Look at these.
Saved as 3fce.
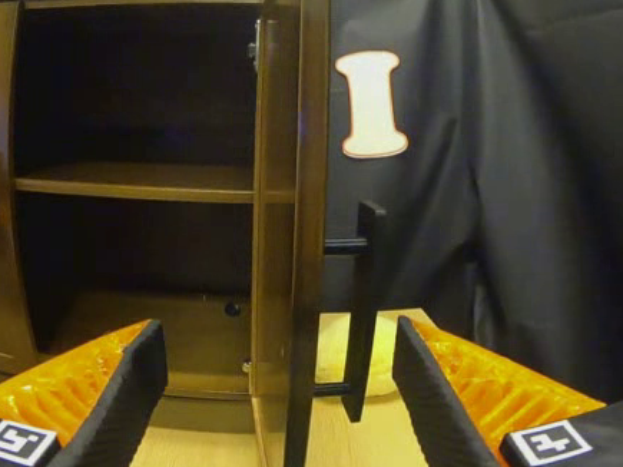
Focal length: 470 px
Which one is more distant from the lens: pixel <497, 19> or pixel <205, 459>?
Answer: pixel <497, 19>
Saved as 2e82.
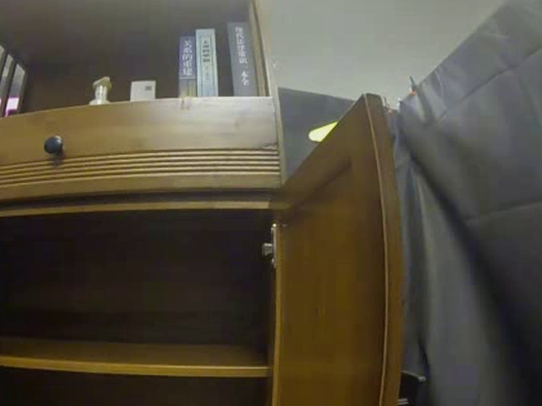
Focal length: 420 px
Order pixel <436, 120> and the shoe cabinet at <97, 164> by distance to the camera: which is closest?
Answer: the shoe cabinet at <97, 164>
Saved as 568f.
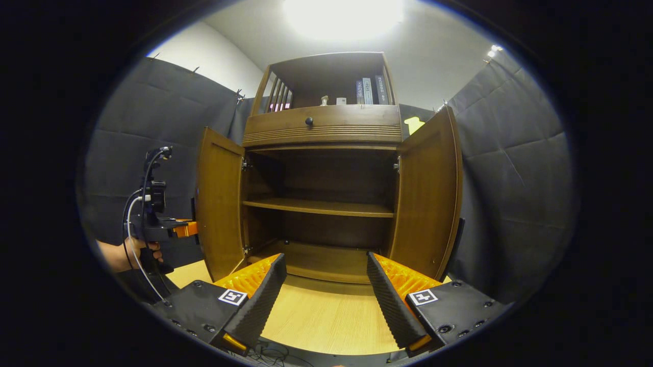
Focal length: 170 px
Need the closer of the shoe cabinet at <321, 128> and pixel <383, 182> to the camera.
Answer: the shoe cabinet at <321, 128>
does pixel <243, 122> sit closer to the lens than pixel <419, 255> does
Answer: no
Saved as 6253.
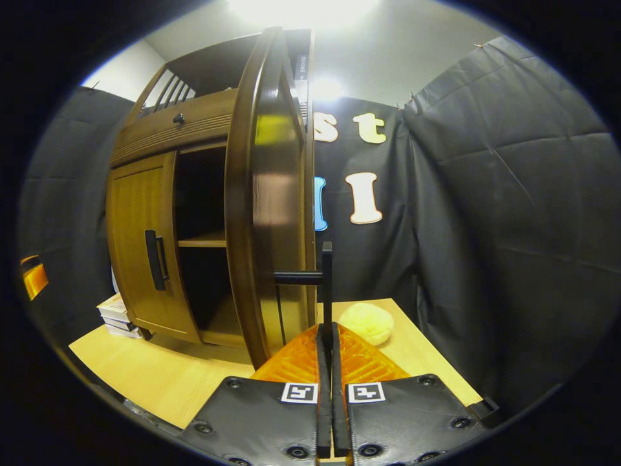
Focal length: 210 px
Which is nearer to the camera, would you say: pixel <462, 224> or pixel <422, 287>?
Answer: pixel <462, 224>
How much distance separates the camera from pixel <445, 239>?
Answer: 633 mm
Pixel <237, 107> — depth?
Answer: 90 mm
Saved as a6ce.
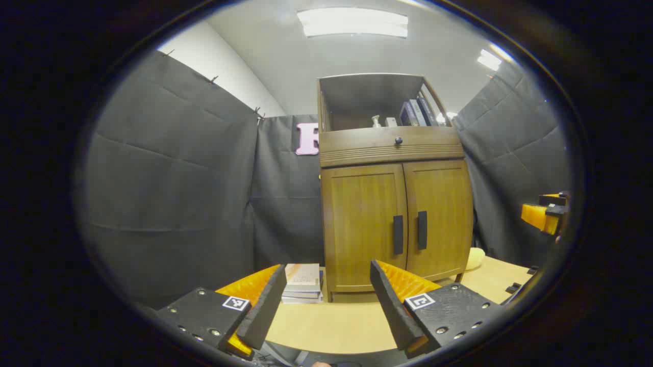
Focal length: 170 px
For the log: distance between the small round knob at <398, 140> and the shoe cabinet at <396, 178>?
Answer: 151 mm
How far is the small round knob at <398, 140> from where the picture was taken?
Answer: 490 mm
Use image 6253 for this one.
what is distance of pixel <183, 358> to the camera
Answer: 332 mm
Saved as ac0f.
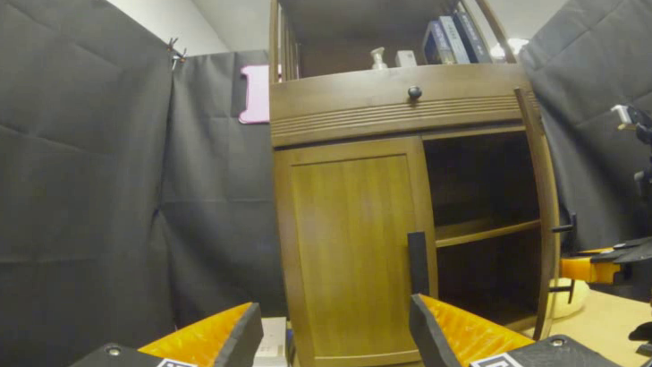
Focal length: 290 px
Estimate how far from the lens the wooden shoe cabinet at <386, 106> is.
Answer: 545 mm
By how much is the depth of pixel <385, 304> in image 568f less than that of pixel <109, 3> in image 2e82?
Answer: 669 mm
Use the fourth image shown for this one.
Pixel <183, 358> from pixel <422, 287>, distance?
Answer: 843 mm
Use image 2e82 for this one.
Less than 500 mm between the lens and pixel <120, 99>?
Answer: no
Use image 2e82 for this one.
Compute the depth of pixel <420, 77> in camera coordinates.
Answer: 1589 mm
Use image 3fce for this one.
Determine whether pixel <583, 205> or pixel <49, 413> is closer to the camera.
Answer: pixel <49, 413>
